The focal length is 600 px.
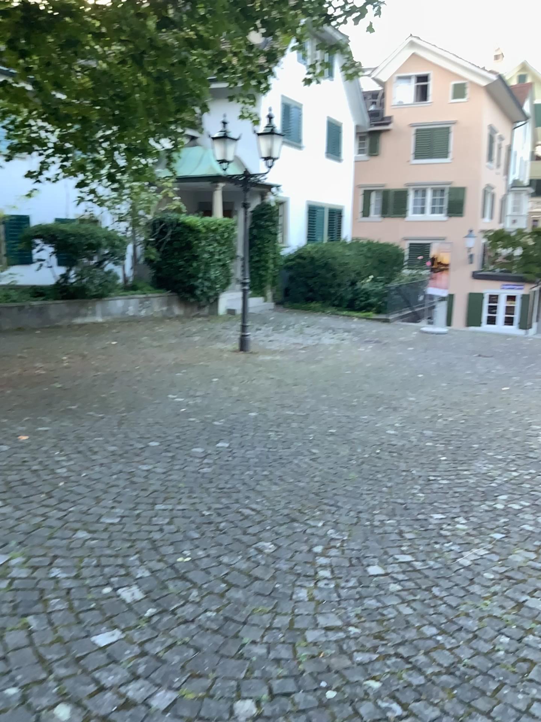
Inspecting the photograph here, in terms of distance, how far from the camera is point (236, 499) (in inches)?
144

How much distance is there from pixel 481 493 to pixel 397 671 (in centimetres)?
211

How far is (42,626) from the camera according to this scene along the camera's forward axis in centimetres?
224

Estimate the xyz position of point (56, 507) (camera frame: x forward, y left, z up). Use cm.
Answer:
(333, 118, -85)

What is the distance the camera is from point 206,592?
255 cm

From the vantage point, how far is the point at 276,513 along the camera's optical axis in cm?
347

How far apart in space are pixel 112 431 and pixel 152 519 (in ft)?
5.70

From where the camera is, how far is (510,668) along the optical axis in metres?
2.14

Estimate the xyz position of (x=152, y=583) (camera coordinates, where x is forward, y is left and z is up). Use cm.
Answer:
(259, 50, -99)

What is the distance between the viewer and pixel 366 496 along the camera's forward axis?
12.6 ft

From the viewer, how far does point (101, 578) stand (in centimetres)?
260

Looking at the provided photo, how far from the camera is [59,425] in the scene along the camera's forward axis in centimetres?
489

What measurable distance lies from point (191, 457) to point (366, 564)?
187 centimetres

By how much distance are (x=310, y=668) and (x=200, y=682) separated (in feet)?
1.25

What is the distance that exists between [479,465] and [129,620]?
122 inches

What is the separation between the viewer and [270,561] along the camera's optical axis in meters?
2.87

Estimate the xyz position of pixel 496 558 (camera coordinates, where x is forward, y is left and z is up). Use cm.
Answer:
(301, -113, -102)
